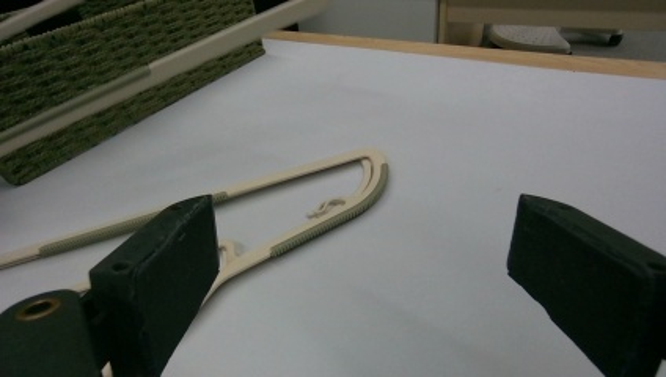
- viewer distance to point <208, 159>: 34.2cm
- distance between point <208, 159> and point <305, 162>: 10.4cm
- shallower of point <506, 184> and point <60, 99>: point <506, 184>
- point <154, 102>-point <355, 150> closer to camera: point <355, 150>
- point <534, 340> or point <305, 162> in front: point <534, 340>
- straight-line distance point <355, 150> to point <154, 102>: 29.0cm
